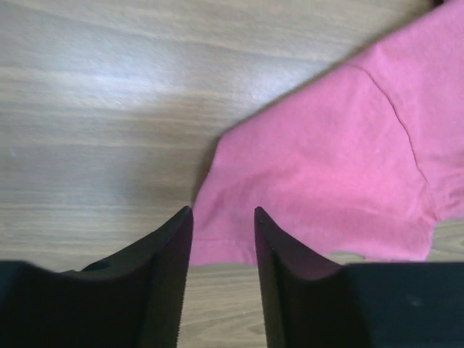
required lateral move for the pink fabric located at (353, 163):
Right
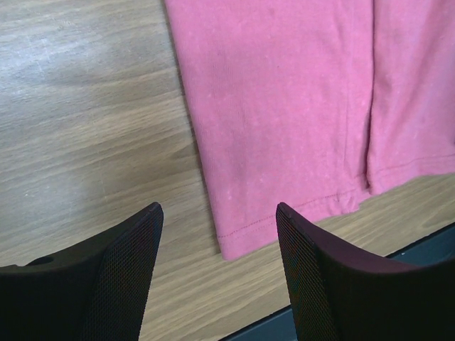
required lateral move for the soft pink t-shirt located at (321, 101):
Right
